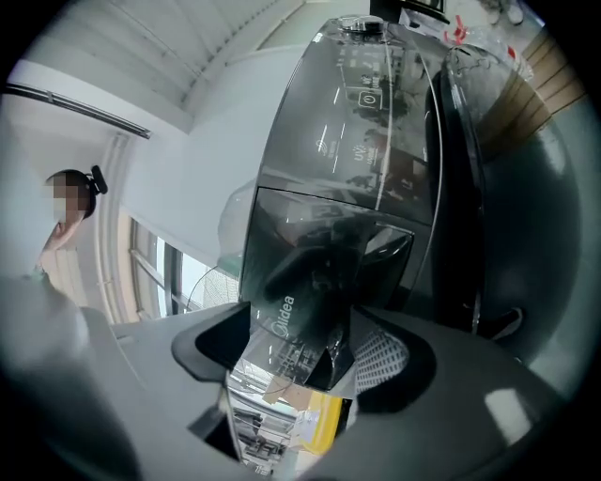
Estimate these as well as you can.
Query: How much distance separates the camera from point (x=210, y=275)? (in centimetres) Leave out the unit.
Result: 143.3
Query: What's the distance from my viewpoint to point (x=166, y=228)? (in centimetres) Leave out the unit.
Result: 117.5
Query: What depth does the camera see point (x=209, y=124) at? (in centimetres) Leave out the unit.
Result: 100.8
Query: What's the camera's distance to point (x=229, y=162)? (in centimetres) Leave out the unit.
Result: 97.1
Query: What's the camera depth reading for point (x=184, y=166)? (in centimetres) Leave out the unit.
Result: 108.2
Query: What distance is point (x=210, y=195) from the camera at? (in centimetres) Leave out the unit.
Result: 102.0
